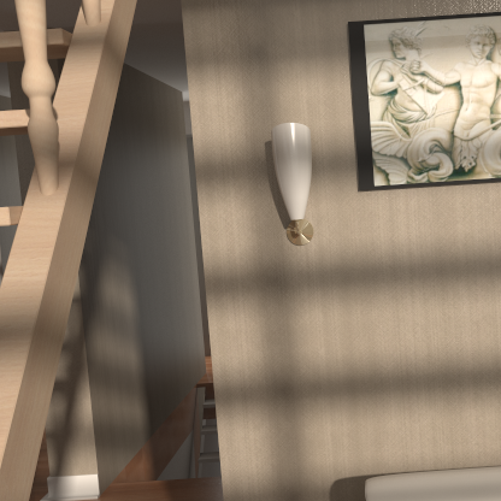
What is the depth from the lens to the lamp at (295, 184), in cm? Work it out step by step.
Opposite edges: (290, 122), (297, 245)
True size across the view ≈ 35.6 cm
Size in the image = √((297 − 290)² + (245 − 122)²) = 123 px
Focal length ≈ 1070 px
Depth = focal length × true size / size in the image = 1070 × 35.6 / 123 = 309.7 cm
